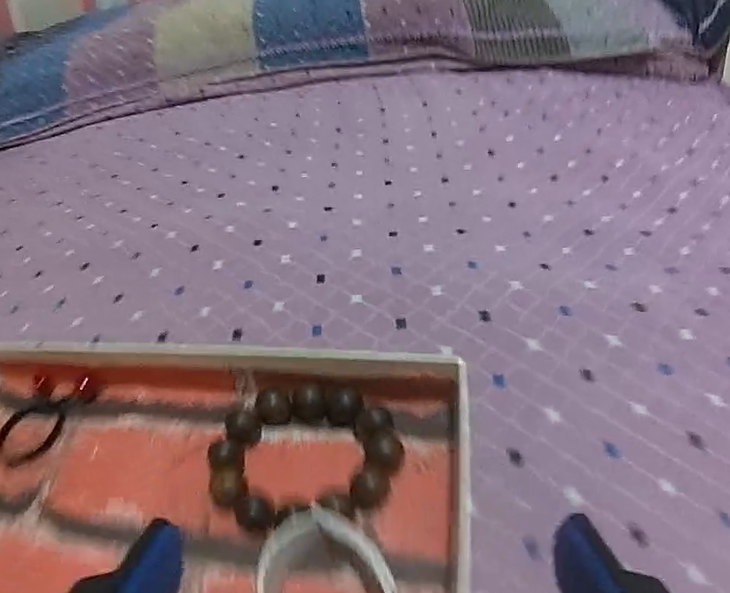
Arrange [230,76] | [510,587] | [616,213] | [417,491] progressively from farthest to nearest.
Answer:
[230,76] > [616,213] > [417,491] > [510,587]

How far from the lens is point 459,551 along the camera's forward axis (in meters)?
0.194

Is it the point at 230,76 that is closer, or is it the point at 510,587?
the point at 510,587

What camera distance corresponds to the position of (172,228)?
18.50 inches

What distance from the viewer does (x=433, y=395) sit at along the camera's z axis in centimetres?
28.9

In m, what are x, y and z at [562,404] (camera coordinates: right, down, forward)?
(0.110, 0.058, 0.286)

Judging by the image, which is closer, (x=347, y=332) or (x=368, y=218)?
(x=347, y=332)

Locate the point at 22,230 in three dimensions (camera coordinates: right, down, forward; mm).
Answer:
(-376, -85, 518)

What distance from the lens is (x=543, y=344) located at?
322mm

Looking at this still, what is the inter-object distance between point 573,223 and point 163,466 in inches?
14.11

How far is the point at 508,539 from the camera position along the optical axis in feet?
0.749

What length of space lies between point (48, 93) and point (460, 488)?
35.79 inches

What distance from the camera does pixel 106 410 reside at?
0.306m

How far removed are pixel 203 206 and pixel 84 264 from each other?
124 mm

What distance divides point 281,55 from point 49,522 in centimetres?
72.5

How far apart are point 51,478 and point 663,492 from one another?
33.7 centimetres

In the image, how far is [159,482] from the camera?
264mm

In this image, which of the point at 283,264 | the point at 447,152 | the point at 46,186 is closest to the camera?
the point at 283,264

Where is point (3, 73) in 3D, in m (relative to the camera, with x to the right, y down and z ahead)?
(-0.667, -0.446, 0.803)

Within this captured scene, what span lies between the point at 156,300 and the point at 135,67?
0.577m

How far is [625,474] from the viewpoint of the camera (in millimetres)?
246

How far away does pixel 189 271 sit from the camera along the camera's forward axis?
412 mm

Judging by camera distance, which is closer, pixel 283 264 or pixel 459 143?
pixel 283 264
